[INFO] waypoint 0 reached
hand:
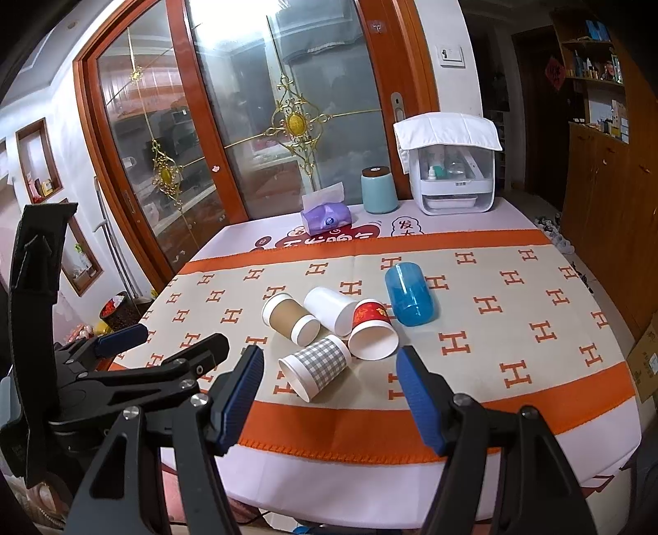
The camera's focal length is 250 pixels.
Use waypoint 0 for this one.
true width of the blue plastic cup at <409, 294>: 6.6 cm
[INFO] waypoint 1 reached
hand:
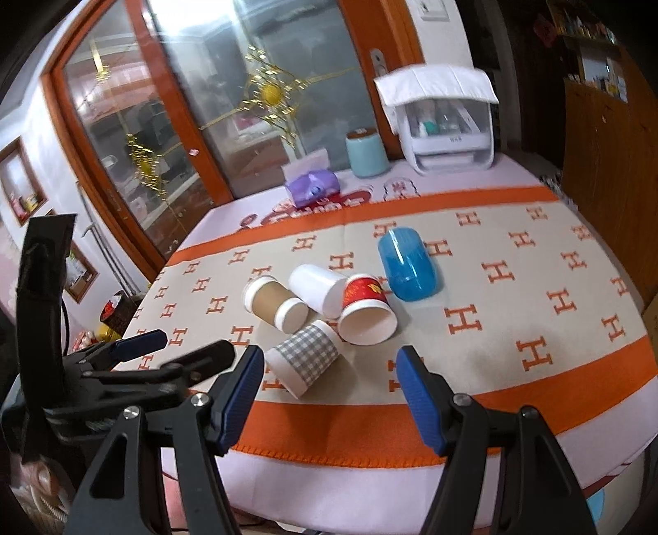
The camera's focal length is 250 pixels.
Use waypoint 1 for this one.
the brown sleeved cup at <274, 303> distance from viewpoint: 34.9 cm
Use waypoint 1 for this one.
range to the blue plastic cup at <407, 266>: 32.5 cm
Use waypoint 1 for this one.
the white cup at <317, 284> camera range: 35.1 cm
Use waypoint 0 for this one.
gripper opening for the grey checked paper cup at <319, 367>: 6.0 cm
